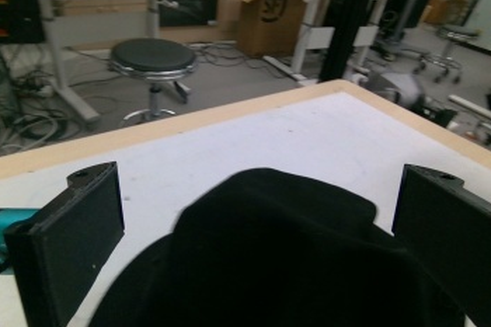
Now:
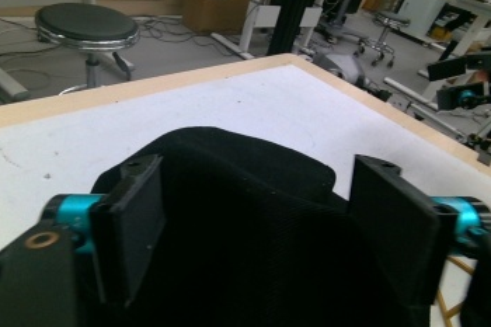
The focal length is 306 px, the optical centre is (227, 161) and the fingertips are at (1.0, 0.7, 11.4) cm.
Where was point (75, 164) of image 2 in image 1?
[148, 189]
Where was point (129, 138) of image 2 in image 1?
[192, 166]
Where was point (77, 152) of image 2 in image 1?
[150, 178]
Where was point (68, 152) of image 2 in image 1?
[142, 178]
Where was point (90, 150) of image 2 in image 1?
[160, 177]
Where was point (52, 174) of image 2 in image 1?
[131, 197]
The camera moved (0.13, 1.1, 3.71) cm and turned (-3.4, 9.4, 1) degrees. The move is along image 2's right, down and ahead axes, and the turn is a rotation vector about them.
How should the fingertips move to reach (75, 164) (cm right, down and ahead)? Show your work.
Match in image 1: (148, 189)
Lens distortion: small, but the point shifts too little to triangulate reliably
Depth by eye ≈ 30.3 cm
Right of the camera ≈ -15.2 cm
Down from the camera ≈ 0.4 cm
From the fingertips = (right, down, depth) - fingertips = (-15.2, 0.4, 30.3) - (1.0, 0.7, 11.4) = (-16.2, -0.3, 18.9) cm
If I closed now, would that point be between the fingertips? no
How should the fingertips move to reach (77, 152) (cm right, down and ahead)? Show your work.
Match in image 1: (150, 178)
Lens distortion: small
Without the rotation = (150, 178) rotated by (3.4, -9.4, -1) degrees = (94, 162)
Shift in x = 94 - 77 = 17 px
Pixels from centre = 94 - 227 = -133 px
Depth = (focal length * move right - pixels from centre * move ahead) / shift = (306 * 0.13 - (-133) * 3.71) / 17 = (39.78 - (-493.43)) / 17 = 533.21 / 17 = 31.4 cm
Right of the camera = (x - centre x) * depth / focal length = (77 - 227) * 31.4 / 306 = -15.4 cm
Down from the camera = (y - centre y) * depth / focal length = (152 - 161) * 31.4 / 306 = -0.9 cm
From the fingertips = (right, down, depth) - fingertips = (-15.4, -0.9, 31.4) - (1.0, 0.7, 11.4) = (-16.4, -1.6, 20.0) cm
If I closed now, would that point be between the fingertips? no
